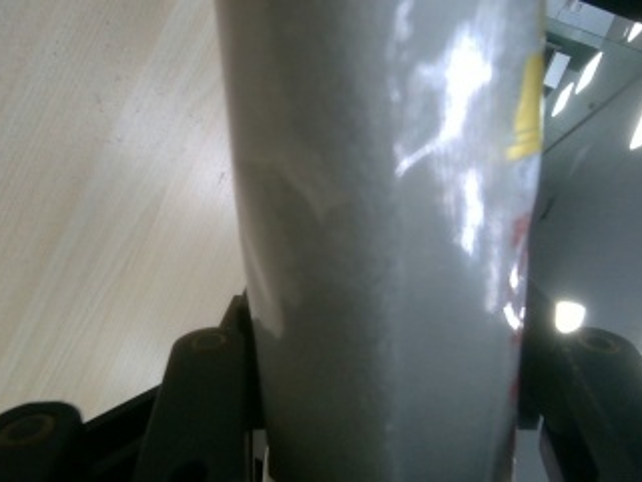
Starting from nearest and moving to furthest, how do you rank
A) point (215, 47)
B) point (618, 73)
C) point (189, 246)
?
point (215, 47), point (189, 246), point (618, 73)

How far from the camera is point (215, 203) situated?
0.367 m

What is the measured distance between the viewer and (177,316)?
15.51 inches

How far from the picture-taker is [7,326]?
0.209 metres

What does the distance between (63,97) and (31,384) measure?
16.2cm

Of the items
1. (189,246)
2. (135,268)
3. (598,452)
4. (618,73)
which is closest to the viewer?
(598,452)

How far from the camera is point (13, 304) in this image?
20.6cm

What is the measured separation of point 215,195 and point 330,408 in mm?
314

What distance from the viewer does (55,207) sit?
0.204 m

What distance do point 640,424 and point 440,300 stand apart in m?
0.030

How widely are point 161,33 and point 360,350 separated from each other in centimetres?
21.4

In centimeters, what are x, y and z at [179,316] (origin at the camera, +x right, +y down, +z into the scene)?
(-12.8, 6.8, 40.0)

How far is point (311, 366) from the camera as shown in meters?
0.065

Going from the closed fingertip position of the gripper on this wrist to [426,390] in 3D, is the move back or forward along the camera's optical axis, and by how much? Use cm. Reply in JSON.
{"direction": "back", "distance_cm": 4.7}

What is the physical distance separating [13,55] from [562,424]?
0.636 ft

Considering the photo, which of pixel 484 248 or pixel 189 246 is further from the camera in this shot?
pixel 189 246

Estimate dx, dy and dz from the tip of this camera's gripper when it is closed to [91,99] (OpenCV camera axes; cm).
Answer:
(-11.4, -6.9, 8.4)

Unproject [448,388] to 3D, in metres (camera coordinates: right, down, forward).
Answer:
(0.019, 0.022, 0.065)

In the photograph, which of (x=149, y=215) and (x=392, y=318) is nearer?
(x=392, y=318)

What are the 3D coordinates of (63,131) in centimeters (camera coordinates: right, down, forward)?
(-11.0, -4.7, 18.9)

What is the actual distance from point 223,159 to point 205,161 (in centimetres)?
2.7

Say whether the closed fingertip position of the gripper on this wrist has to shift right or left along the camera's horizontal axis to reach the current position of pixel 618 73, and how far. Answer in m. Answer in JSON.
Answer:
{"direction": "right", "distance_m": 1.526}

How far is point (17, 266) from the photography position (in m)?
0.199

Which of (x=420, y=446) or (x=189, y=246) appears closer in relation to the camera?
(x=420, y=446)

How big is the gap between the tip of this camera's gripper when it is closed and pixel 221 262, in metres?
0.348

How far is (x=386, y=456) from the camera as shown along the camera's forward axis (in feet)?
0.217

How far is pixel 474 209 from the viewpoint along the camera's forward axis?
0.060m
